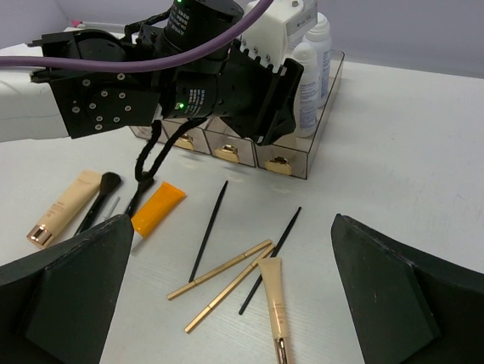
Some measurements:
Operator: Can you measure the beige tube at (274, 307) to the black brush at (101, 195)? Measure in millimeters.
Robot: About 316 millimeters, straight-line.
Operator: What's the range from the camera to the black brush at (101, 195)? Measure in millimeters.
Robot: That's 523 millimeters.
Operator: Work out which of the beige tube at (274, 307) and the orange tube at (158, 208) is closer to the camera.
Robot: Looks like the beige tube.
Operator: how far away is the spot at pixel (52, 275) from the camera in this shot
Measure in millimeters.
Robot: About 84 millimeters from the camera.
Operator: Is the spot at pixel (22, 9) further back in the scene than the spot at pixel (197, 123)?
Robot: Yes.
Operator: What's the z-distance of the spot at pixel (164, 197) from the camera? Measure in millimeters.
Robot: The camera is 503 millimeters from the spot at pixel (164, 197).
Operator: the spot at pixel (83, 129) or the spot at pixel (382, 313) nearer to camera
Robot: The spot at pixel (382, 313) is closer.
